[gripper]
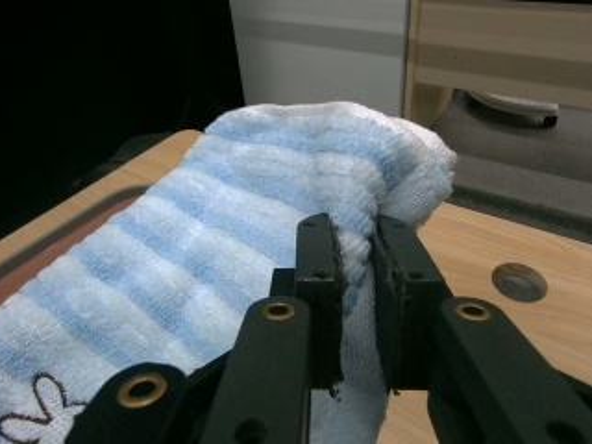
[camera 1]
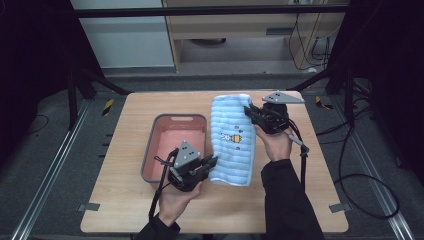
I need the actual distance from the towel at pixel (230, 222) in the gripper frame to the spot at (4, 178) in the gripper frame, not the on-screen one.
1.522 metres
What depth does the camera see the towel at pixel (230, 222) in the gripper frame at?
0.146 metres
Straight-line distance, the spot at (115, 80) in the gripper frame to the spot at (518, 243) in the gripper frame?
1.503 metres
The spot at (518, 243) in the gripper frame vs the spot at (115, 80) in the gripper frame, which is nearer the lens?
the spot at (518, 243) in the gripper frame
